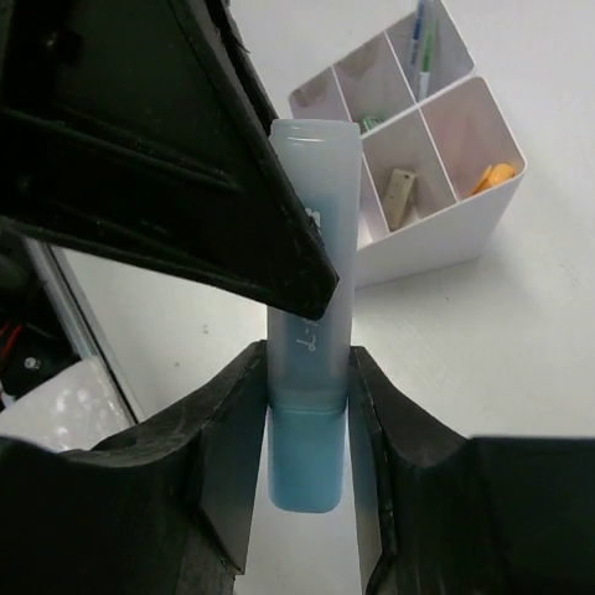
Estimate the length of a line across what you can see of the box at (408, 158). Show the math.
Physical size ≈ 21.4 cm
Edges: (355, 51), (460, 261)
Apparent size = √((460 − 355)² + (261 − 51)²) = 235 px
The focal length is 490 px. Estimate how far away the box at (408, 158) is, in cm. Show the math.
Depth = focal length × physical size ÷ apparent size = 490 × 21.4 ÷ 235 = 44.6 cm
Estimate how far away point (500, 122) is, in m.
0.351
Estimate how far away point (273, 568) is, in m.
0.367
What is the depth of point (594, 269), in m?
0.437
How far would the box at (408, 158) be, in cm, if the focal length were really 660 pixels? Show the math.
Depth = focal length × physical size ÷ apparent size = 660 × 21.4 ÷ 235 = 60.1 cm
